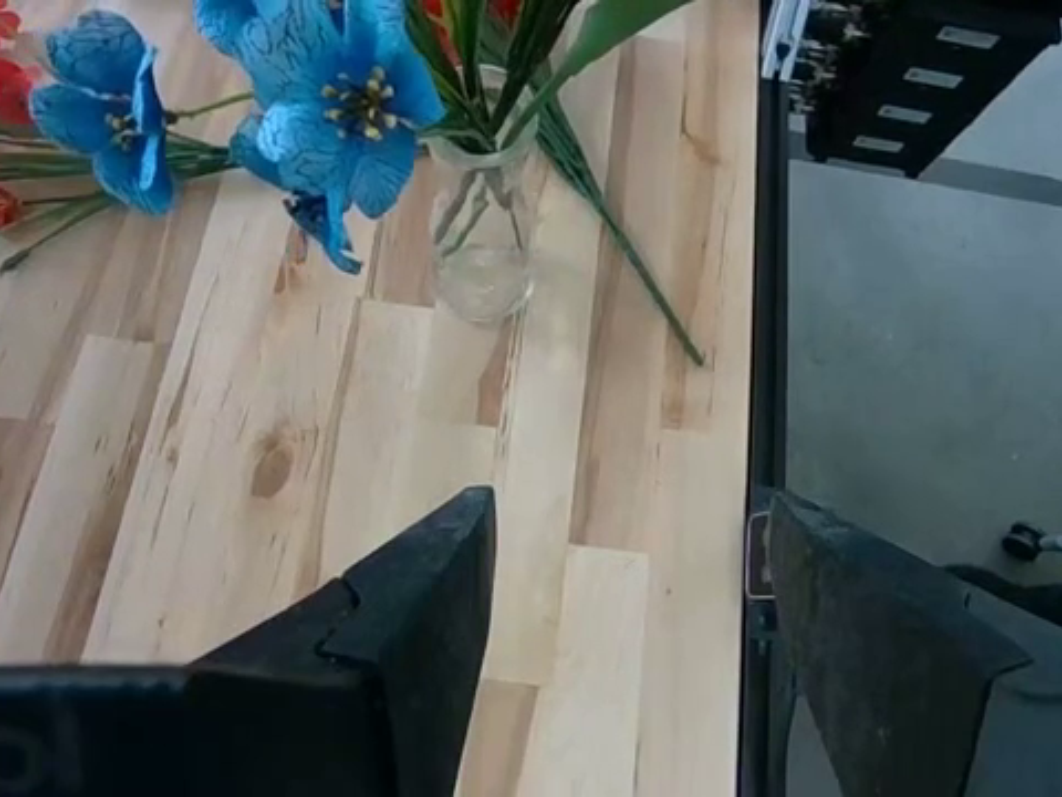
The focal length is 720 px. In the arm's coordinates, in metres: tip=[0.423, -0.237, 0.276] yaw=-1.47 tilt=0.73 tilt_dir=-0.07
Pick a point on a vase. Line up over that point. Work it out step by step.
Vase: pixel (492, 246)
Going straight down, the gripper lands at: (520, 635)
Offset right in the image ≈ -0.023 m
Offset up in the image ≈ 0.213 m
Image right, in the arm's axes = (cos(yaw), sin(yaw)) = (cos(-1.47), sin(-1.47)) = (0.101, -0.995)
Image up, in the arm's axes = (-sin(yaw), cos(yaw)) = (0.995, 0.101)
Move = offset right * image right + offset up * image up = -0.023 * (0.101, -0.995) + 0.213 * (0.995, 0.101) = (0.210, 0.044) m
Goal = tip + move = (0.423, -0.237) + (0.210, 0.044) = (0.633, -0.193) m
Distance to move = sqrt(0.210^2 + 0.044^2) = 0.215 m
Lined up to begin with (within 0.02 m)? 0.215 >= 0.02, so no
